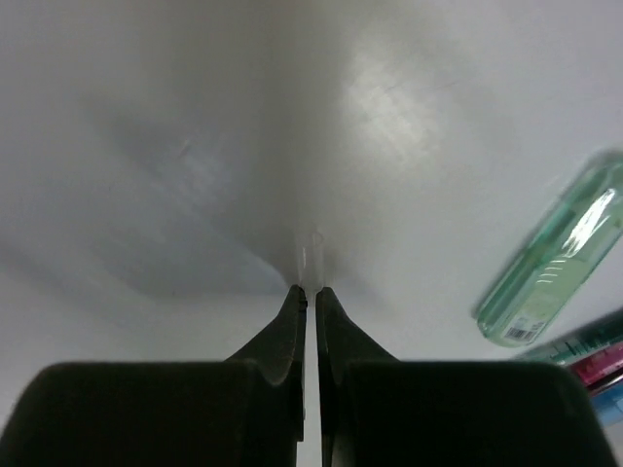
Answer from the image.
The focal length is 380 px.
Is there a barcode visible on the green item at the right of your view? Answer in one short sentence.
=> Yes, there is a barcode near its lower end.
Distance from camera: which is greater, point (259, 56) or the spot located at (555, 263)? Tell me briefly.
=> The spot located at (555, 263) lies farther out.
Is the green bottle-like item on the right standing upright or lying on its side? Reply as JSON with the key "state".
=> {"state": "lying on its side"}
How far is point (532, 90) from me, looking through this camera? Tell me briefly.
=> It's 114 millimeters away.
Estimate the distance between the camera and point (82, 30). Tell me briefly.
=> Roughly 97 millimeters from the viewpoint.
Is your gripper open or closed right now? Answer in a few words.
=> Closed, or very nearly so.
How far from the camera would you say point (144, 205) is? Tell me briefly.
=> Close to 127 millimeters.
